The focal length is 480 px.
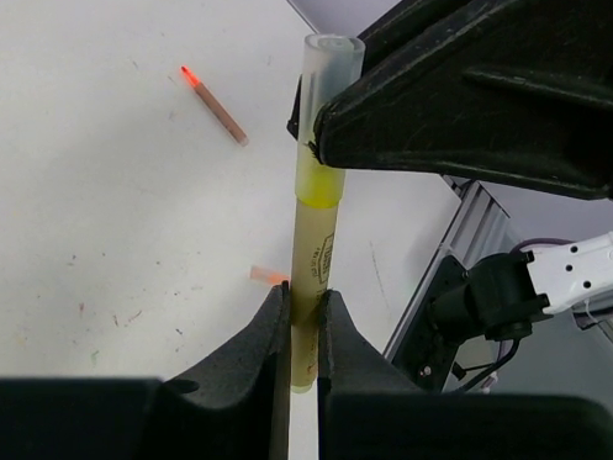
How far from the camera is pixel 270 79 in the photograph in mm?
613

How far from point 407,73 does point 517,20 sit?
2.7 centimetres

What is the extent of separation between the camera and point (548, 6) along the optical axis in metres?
0.101

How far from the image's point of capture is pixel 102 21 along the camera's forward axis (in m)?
0.506

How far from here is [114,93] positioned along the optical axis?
47.9cm

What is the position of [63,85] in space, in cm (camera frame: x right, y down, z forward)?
(-22.1, -13.2, 45.2)

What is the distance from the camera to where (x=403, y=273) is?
60.3 cm

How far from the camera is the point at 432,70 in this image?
10.3 centimetres

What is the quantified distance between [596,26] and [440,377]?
1.644ft

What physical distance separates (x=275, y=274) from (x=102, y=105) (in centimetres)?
23.1

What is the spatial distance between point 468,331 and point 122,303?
36.7 cm

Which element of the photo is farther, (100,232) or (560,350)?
(560,350)

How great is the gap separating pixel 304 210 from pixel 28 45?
1.442 feet

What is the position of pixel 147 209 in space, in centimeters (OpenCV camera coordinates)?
(-14.5, -1.9, 44.8)

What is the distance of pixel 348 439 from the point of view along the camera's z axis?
4.2 centimetres

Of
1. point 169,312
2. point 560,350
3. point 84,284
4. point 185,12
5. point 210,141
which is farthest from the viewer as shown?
point 560,350

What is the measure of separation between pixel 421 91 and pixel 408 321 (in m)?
0.495

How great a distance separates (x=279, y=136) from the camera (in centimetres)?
58.0

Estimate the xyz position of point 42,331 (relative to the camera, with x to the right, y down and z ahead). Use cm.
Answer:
(-19.4, 7.5, 36.1)

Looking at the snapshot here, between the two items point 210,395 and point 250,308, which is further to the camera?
point 250,308

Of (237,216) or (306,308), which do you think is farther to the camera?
(237,216)

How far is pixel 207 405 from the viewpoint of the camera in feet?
0.212

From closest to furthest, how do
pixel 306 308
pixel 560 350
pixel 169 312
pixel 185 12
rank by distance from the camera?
pixel 306 308, pixel 169 312, pixel 185 12, pixel 560 350
